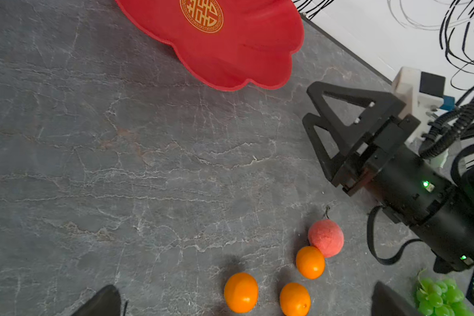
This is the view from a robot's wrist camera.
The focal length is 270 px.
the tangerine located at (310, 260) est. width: 3 cm
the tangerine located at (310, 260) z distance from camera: 31 cm
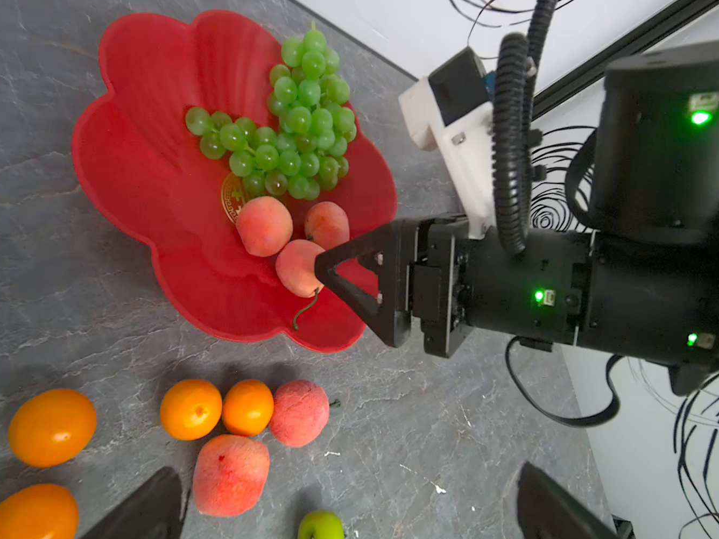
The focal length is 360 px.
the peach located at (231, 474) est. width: 4 cm
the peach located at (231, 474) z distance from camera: 20 cm
